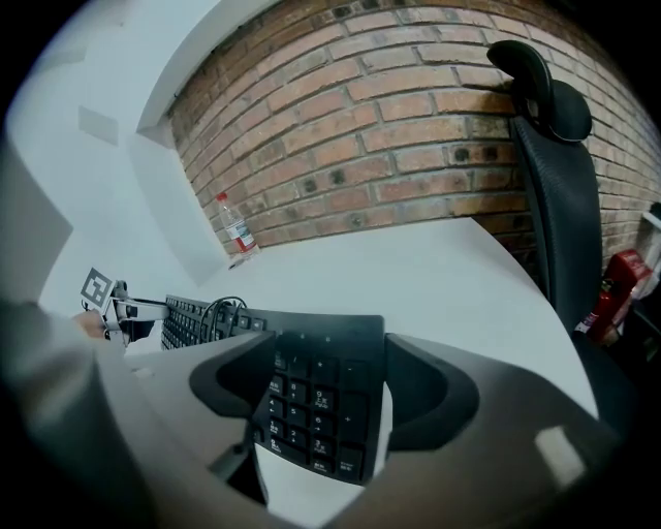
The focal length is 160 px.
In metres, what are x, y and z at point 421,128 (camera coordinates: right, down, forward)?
(0.191, -0.272, 0.238)

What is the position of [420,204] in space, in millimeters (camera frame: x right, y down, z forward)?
(215, -131, 326)

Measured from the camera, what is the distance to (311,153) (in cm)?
33.2

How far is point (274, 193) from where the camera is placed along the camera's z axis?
0.417m

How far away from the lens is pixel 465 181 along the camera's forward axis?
26.3cm

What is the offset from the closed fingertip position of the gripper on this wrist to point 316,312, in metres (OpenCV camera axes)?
(-0.012, 0.023, 0.113)

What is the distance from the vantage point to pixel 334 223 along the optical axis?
0.420 meters

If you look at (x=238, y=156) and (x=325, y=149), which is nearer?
(x=325, y=149)

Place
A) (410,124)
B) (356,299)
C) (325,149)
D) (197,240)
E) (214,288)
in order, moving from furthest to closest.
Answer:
(197,240)
(214,288)
(325,149)
(410,124)
(356,299)

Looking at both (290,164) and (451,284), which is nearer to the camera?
(451,284)

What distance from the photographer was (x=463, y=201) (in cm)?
28.8

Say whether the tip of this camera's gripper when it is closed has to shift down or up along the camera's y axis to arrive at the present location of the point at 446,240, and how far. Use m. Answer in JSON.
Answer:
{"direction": "up", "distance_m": 0.091}

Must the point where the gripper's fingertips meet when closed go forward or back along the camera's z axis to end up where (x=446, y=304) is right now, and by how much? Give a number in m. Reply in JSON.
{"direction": "forward", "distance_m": 0.052}

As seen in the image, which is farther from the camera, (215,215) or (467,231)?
(215,215)

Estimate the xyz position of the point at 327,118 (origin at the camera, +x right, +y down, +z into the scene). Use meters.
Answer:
(-0.003, -0.315, 0.277)

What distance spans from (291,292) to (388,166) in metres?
0.334

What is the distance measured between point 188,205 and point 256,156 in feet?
1.304

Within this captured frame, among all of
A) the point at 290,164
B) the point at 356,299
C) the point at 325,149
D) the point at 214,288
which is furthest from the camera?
the point at 214,288

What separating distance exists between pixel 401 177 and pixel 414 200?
0.209 feet

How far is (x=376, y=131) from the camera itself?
0.885ft

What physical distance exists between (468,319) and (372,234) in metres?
0.281

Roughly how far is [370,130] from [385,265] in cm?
28.5

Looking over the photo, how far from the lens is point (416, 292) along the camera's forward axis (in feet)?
0.624

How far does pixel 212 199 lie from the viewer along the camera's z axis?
19.44 inches

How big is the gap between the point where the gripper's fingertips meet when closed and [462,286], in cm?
19.3

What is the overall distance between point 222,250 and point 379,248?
66.9cm

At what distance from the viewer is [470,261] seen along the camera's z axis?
195mm
